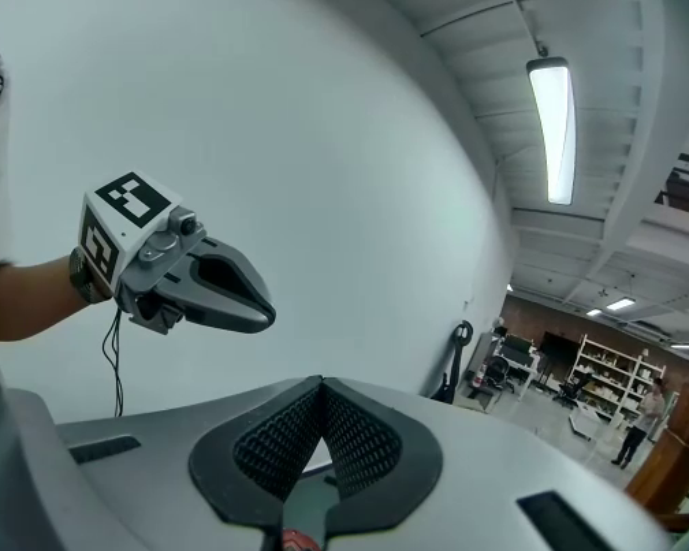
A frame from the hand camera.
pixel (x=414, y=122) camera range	76.0 cm.
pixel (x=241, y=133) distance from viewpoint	41.3 cm.
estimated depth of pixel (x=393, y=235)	82.0 cm.
